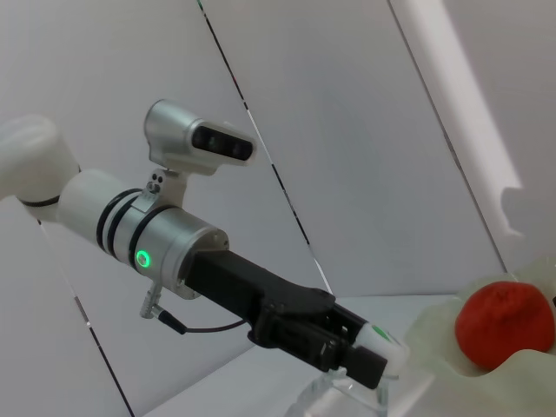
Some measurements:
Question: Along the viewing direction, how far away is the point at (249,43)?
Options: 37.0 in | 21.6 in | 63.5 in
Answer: 37.0 in

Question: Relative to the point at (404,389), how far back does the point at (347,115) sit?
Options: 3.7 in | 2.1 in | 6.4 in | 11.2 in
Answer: 11.2 in

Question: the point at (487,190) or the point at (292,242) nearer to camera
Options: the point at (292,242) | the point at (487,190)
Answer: the point at (487,190)

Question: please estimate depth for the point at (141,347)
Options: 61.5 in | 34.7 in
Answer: 34.7 in

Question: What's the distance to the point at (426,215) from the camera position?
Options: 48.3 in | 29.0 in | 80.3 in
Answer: 29.0 in

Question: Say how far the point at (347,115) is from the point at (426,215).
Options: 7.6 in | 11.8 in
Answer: 7.6 in

